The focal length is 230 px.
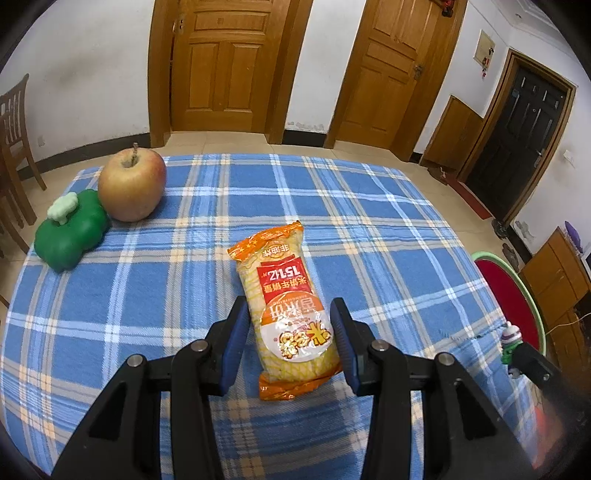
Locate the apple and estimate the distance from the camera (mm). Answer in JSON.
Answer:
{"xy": [131, 185], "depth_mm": 146}

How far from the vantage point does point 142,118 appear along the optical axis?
1.13 meters

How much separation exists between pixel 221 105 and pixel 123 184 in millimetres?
1714

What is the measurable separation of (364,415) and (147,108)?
5.719 feet

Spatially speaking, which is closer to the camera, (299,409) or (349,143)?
(299,409)

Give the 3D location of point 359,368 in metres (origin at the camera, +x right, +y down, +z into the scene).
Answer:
(0.023, 0.043, 0.069)

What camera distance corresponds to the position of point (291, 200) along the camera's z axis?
23.8 centimetres

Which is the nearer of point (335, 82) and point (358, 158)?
point (335, 82)

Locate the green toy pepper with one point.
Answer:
(69,235)

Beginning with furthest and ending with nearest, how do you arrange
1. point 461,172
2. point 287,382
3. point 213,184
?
1. point 461,172
2. point 213,184
3. point 287,382

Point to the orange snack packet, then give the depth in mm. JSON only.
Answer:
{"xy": [285, 306], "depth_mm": 108}

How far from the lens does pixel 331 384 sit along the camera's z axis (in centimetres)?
12.2

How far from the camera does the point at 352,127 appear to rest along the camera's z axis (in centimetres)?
184.2

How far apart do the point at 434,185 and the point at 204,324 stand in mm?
2271

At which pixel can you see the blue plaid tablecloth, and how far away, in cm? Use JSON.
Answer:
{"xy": [369, 229], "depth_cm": 23.1}

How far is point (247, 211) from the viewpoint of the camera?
0.21 metres

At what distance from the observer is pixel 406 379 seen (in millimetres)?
57

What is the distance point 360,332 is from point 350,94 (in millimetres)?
1807

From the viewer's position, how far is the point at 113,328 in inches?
4.40

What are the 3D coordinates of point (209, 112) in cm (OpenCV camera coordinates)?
(-64.8, -102.7, 147.0)

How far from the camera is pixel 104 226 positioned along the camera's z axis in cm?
15.3
